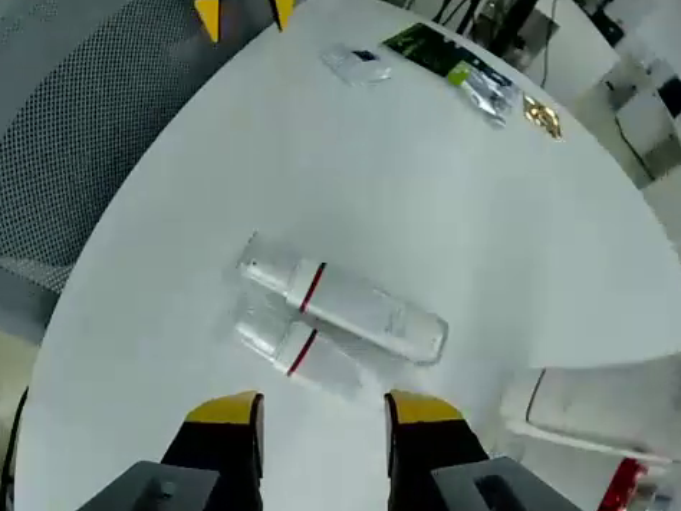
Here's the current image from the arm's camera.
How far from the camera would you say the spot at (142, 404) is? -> 0.139 meters
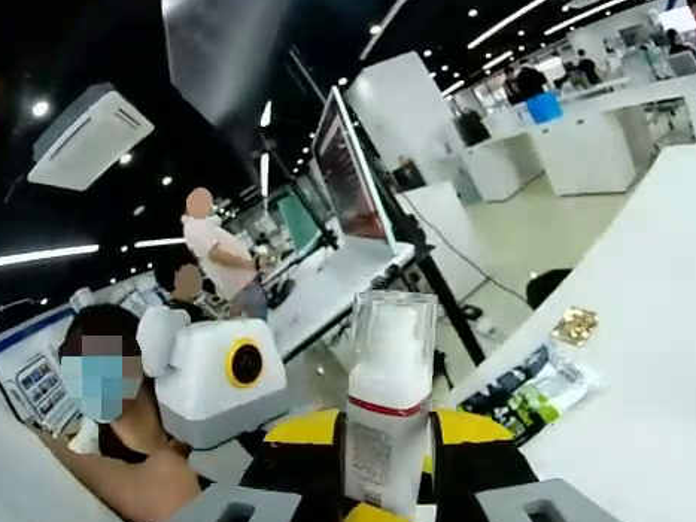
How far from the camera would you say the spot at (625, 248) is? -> 0.387 meters
